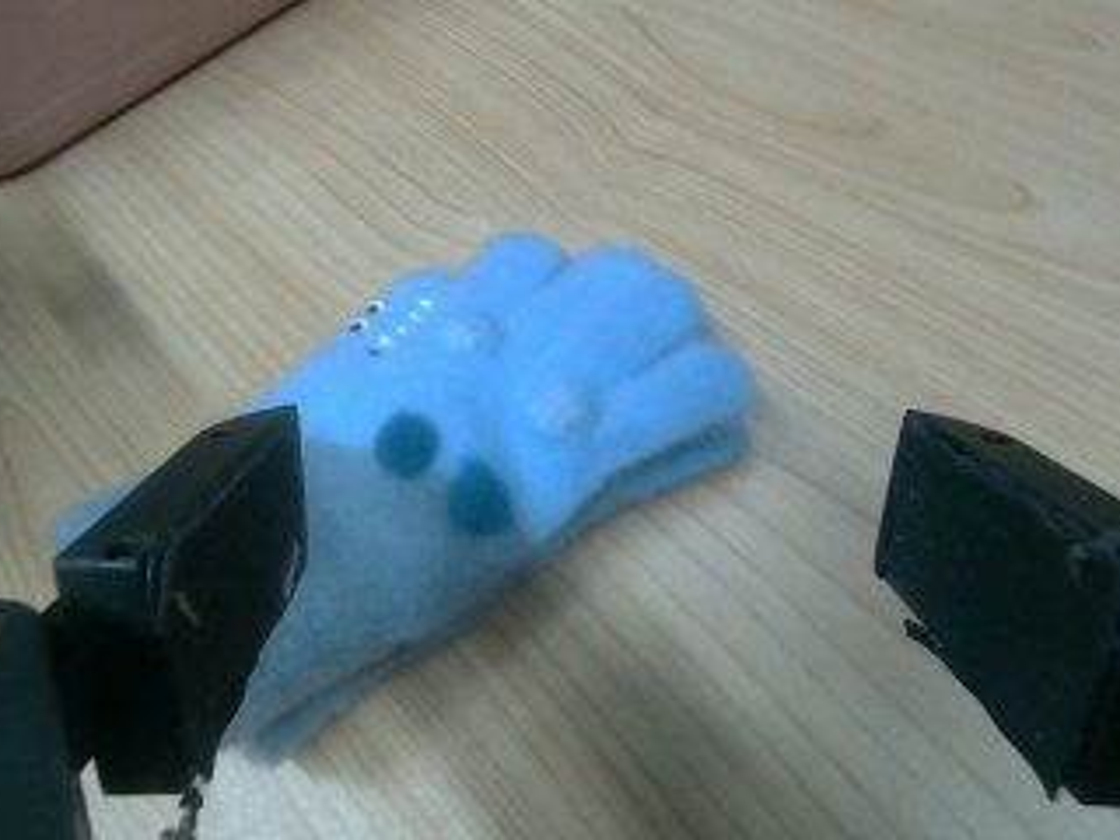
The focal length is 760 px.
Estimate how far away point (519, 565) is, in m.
0.147
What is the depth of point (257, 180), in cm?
23.5
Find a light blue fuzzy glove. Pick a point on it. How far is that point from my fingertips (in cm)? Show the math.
Where the fingertips would meet: at (576, 477), depth ≈ 11.2 cm
Light blue fuzzy glove: at (526, 393), depth ≈ 15.4 cm
Ahead = object depth − fingertip depth = 15.4 − 11.2 = 4.2 cm
Right of the fingertips ≈ -0.7 cm
Down from the fingertips ≈ -1.4 cm
Distance = √(ahead² + right² + down²) = √(4.2² + (-0.7)² + (-1.4)²) = 4.5 cm
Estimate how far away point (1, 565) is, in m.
0.178
